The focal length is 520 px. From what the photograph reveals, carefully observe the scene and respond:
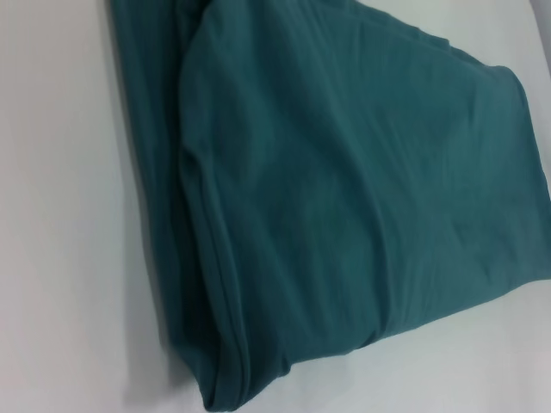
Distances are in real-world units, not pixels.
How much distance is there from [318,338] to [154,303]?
0.069 metres

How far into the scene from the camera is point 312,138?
0.249 m

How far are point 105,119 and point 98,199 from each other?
3.3 cm

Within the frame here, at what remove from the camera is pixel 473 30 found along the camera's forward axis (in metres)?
0.589

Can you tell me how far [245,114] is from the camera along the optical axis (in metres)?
0.230

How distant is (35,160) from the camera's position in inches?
7.16

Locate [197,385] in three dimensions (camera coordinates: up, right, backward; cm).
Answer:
(-7.1, -2.9, -21.2)

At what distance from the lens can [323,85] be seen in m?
0.260

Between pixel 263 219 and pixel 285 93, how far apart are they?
0.209 ft

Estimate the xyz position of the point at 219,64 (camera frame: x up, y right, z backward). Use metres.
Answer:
(0.062, -0.021, -0.224)

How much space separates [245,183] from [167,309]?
2.42 inches

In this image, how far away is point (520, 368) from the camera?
1.574ft

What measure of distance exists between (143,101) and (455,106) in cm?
30.5

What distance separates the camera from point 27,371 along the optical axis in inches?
6.51

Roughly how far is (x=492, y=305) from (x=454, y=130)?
0.519 ft

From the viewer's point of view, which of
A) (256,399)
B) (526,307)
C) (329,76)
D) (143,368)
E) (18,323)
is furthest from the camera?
(526,307)

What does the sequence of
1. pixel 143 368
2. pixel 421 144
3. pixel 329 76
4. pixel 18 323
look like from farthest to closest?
pixel 421 144, pixel 329 76, pixel 143 368, pixel 18 323

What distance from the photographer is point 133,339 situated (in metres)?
0.195

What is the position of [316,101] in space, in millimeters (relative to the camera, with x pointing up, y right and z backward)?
(52, 23, -253)

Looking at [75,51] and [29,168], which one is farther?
[75,51]

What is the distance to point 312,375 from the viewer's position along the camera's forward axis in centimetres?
26.2

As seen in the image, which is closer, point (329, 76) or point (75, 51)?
point (75, 51)
